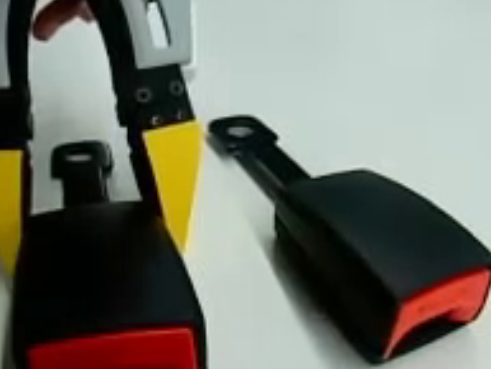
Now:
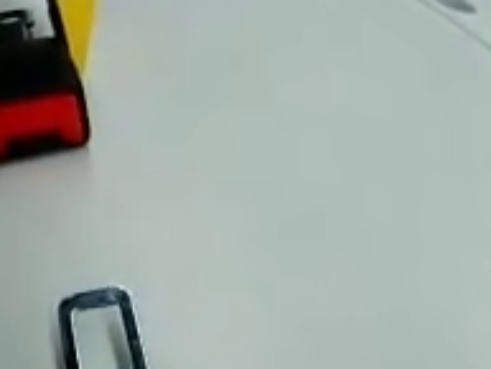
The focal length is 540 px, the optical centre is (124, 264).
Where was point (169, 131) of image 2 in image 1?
out of view
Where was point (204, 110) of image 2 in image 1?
out of view
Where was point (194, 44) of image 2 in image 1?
[486, 197]
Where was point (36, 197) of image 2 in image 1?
out of view
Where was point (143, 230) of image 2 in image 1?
out of view
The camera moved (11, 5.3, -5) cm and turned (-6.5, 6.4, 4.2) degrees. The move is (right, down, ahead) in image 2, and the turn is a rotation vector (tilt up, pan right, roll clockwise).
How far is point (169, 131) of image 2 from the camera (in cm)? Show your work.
Match in image 1: out of view, so can't triangulate
Depth by eye ≈ 22.7 cm
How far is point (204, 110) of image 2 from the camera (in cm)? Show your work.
Match in image 1: out of view, so can't triangulate
Depth by eye ≈ 23.7 cm
